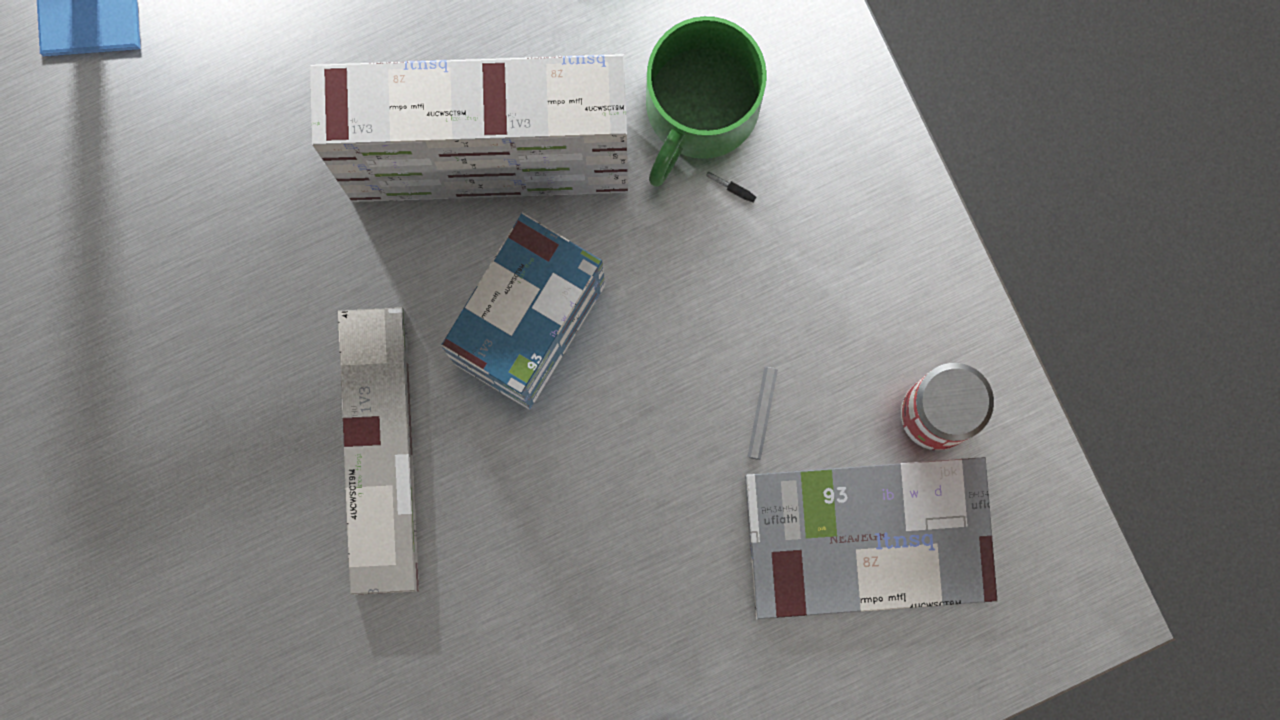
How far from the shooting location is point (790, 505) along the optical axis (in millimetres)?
2264

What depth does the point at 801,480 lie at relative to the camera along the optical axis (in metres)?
2.266

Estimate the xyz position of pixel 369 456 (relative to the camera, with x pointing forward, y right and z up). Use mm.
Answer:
(2251, -191, -68)

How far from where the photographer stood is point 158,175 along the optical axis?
2.306 m

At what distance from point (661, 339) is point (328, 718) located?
1.184 feet

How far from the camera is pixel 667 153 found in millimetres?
2209

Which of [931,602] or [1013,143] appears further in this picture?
[1013,143]

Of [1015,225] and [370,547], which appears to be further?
[1015,225]

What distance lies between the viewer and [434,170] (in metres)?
2.157

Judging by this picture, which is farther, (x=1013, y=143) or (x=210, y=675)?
(x=1013, y=143)

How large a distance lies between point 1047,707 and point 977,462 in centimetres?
77.5

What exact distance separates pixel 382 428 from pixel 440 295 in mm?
113

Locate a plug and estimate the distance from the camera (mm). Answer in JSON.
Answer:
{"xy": [733, 188], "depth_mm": 2298}

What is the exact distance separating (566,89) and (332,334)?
357 millimetres

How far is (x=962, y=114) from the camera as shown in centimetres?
303.0

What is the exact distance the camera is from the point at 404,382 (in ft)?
7.398

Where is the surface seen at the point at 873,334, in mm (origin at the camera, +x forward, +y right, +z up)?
(2298, 168, 18)

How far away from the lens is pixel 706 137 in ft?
7.235
